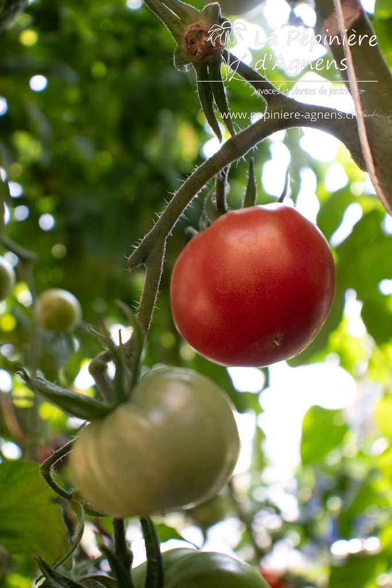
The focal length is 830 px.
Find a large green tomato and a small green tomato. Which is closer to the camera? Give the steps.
Large green tomato: at (158, 447), depth ≈ 28.9 cm
Small green tomato: at (57, 310), depth ≈ 74.3 cm
Depths: 28.9 < 74.3
Answer: large green tomato
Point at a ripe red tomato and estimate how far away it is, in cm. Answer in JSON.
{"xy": [253, 286], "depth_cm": 37.7}
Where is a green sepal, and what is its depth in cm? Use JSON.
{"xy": [66, 398], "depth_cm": 30.0}
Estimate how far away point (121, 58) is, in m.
0.91
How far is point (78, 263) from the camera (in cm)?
95.9
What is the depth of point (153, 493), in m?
0.29
